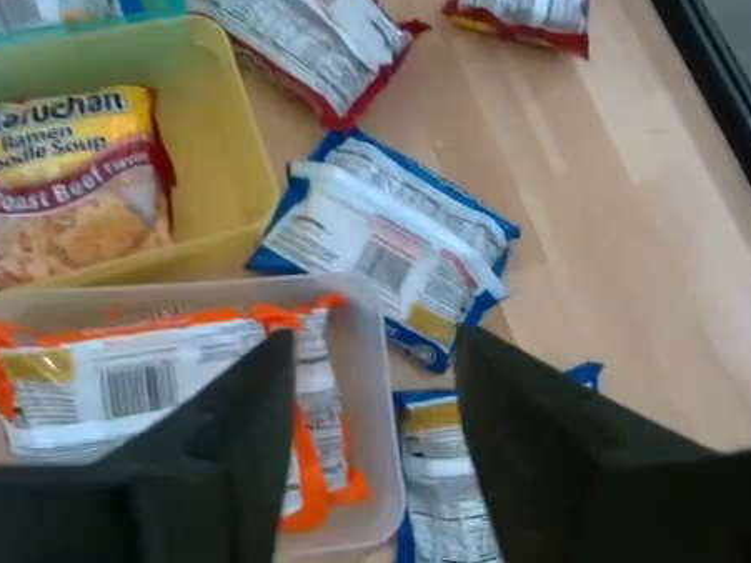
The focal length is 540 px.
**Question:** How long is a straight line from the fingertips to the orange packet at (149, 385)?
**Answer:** ~5.7 in

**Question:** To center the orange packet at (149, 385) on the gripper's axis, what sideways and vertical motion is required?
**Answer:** left 3.2 in, then down 2.7 in

